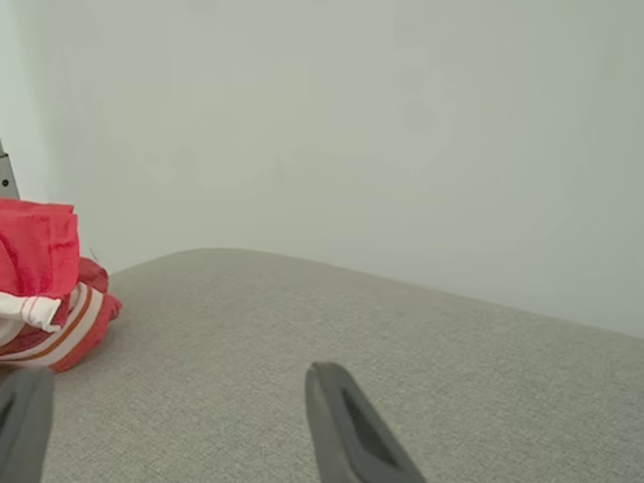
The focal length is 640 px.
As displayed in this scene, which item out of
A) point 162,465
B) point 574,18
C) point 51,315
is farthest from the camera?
point 574,18

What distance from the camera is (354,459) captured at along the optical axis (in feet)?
0.28

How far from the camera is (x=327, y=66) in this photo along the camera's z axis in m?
0.71

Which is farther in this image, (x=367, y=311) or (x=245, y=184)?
(x=245, y=184)

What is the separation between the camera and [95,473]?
0.27 metres

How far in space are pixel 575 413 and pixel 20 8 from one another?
41.64 inches

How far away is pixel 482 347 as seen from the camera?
14.76 inches

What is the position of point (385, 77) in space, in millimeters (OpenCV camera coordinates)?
(57, -153, 668)

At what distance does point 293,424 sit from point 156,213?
71.0 centimetres

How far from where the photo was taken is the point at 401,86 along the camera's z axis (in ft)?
2.17

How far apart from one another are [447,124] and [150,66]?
43.8cm

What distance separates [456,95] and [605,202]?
15.8 centimetres

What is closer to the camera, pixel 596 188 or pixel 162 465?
pixel 162 465

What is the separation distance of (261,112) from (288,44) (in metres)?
0.08

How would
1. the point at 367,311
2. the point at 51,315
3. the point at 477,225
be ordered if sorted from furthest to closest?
1. the point at 477,225
2. the point at 367,311
3. the point at 51,315

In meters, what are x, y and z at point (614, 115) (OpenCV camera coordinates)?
(0.219, -0.091, 0.555)

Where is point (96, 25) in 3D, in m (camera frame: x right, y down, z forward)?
(-0.320, -0.307, 0.932)

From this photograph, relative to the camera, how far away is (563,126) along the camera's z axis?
1.901ft

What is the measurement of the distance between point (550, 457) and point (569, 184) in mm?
352

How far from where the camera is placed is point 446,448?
0.28m

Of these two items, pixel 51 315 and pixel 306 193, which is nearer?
pixel 51 315

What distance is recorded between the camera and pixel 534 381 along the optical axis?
13.24 inches

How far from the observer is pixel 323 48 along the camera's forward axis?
0.71 m
